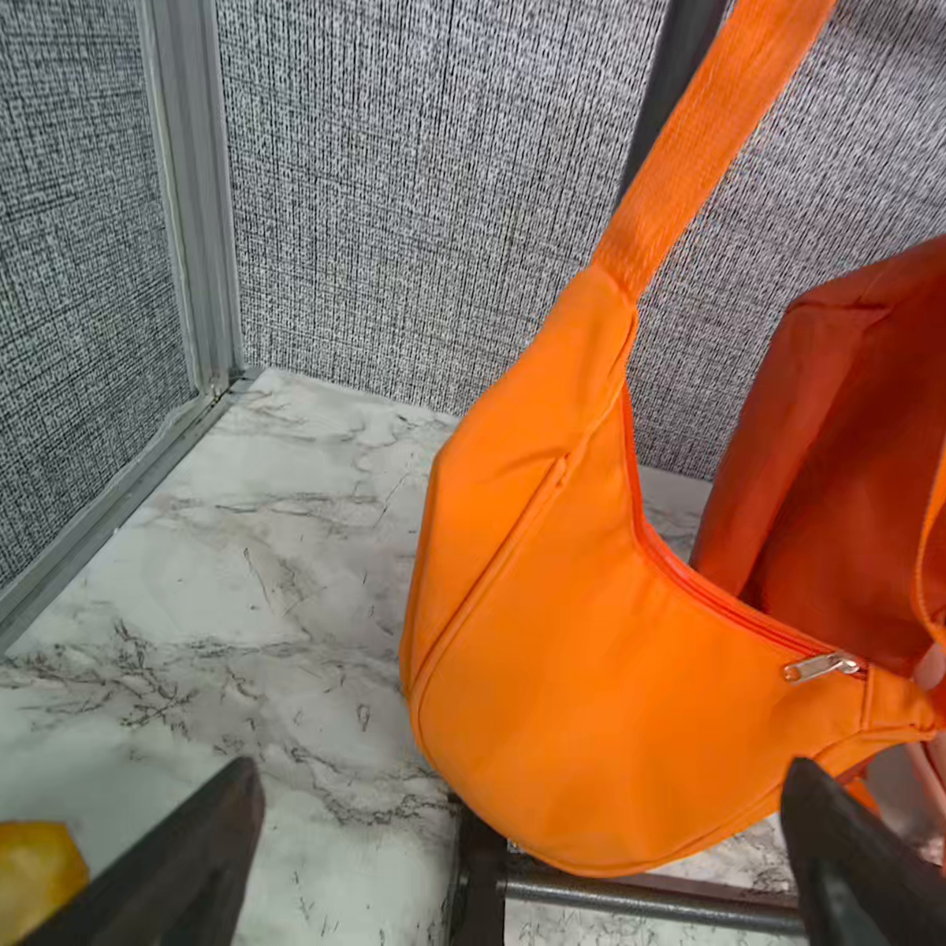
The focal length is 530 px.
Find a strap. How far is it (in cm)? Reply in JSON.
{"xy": [770, 31], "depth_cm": 12.2}
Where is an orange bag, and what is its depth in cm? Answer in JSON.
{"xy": [612, 717], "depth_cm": 25.9}
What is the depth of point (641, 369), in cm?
58.4
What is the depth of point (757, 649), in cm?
27.9
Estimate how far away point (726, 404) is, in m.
0.60
